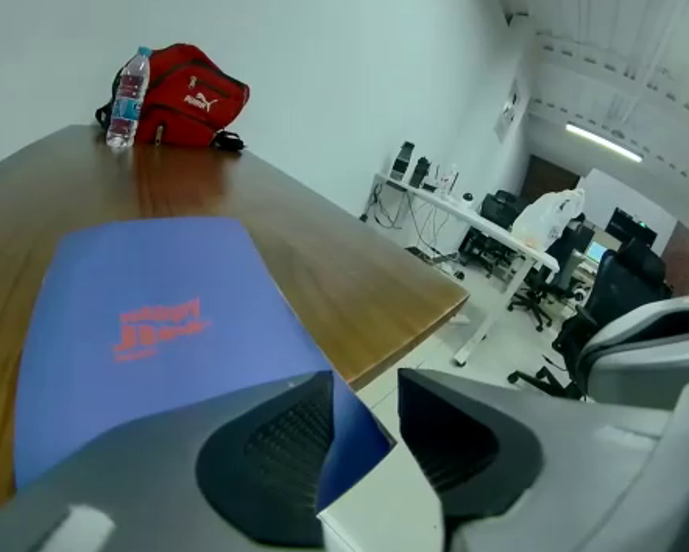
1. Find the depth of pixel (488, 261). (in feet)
10.6
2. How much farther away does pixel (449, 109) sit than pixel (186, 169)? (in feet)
3.8
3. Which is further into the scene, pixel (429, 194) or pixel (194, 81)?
pixel (429, 194)
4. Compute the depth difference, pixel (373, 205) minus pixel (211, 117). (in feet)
3.4
